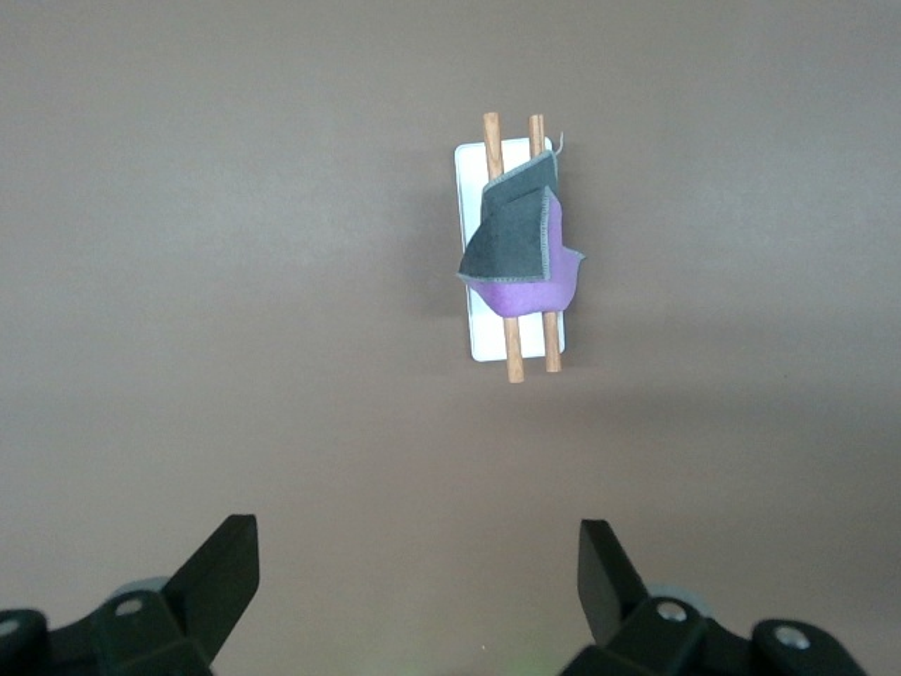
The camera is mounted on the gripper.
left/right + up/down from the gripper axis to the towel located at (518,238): right by 6.5 centimetres, up by 12.6 centimetres
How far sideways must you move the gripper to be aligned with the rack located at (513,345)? right by 6.3 centimetres
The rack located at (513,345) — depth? 50.4 centimetres
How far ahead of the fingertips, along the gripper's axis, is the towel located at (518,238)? 31.9 centimetres
